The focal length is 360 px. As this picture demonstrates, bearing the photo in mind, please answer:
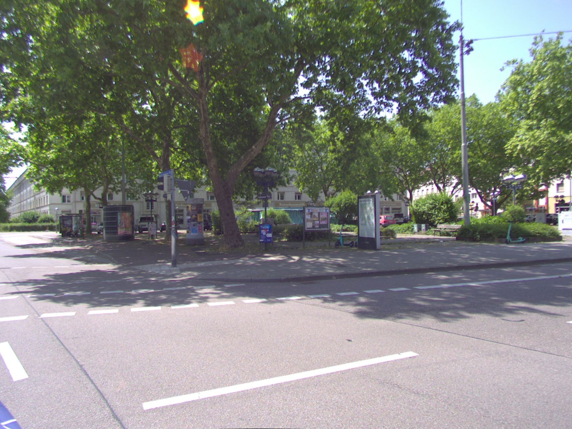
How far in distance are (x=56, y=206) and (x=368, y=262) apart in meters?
68.9

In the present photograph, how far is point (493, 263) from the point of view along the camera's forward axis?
40.3ft

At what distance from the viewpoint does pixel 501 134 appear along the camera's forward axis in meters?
49.2

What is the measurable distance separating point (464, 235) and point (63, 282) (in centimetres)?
2031

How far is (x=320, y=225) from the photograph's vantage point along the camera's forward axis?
1743 centimetres

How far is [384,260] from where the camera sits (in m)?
12.8

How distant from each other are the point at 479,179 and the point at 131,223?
1766 inches

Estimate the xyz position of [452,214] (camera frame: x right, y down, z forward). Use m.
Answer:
(12.02, -0.01, 26.82)

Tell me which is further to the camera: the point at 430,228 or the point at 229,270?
the point at 430,228

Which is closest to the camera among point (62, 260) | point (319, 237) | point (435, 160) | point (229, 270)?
point (229, 270)

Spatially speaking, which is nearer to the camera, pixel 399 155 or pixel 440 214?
pixel 440 214

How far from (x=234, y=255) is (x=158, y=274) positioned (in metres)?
5.16

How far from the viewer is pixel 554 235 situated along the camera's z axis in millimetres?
20679

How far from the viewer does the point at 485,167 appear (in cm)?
4982

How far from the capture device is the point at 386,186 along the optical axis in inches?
1825

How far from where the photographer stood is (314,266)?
11.6 metres

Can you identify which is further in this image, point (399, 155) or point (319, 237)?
point (399, 155)

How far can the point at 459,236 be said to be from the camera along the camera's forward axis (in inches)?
856

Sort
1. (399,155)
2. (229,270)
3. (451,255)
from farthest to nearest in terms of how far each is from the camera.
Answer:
(399,155), (451,255), (229,270)

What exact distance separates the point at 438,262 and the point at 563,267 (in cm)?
362

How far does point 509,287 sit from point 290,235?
1369cm

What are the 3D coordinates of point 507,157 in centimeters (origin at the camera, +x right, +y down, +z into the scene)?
(3042, -757, 5126)

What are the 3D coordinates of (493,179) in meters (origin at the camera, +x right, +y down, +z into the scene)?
(30.41, -5.05, 54.75)
